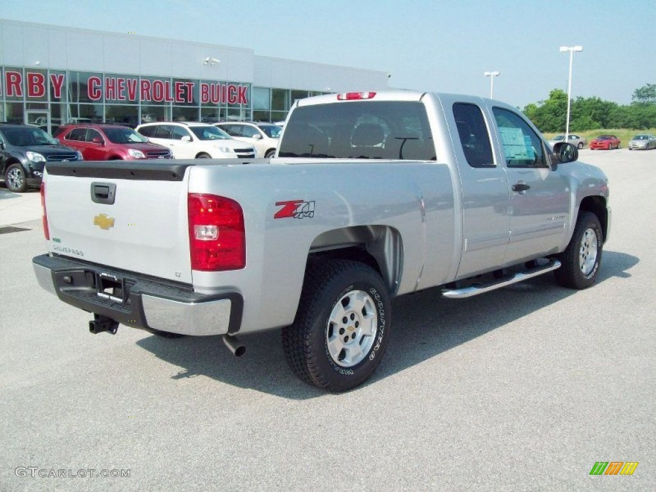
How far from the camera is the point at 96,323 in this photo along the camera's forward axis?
177 inches

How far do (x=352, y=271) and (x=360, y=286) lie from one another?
5.1 inches

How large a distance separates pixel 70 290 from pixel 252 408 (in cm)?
146

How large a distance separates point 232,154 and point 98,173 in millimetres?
18949

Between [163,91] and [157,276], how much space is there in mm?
32591

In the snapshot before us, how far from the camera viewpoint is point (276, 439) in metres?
3.78

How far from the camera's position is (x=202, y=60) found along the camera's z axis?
35.9 m

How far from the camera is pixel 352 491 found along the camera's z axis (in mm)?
3256

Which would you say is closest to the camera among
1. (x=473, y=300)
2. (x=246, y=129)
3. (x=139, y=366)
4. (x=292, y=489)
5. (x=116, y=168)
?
(x=292, y=489)

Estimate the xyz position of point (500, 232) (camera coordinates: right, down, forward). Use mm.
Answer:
(1461, -111, 5680)

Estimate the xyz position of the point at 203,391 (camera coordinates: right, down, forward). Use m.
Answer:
(-0.83, 0.97, 4.47)

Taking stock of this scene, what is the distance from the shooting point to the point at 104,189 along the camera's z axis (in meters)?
4.20

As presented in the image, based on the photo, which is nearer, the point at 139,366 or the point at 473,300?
the point at 139,366

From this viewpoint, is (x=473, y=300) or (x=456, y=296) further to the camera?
(x=473, y=300)

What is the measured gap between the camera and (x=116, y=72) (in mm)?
32312

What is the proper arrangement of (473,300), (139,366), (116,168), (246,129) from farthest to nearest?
(246,129) > (473,300) > (139,366) > (116,168)

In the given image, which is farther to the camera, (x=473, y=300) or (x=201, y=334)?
(x=473, y=300)

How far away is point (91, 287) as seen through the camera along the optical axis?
4371 millimetres

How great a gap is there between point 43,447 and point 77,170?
5.83 feet

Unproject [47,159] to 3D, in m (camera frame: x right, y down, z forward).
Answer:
(-7.26, -2.25, 17.39)

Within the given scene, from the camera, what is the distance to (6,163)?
17281mm

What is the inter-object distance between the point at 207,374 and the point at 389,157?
227cm

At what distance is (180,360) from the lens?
5.05m
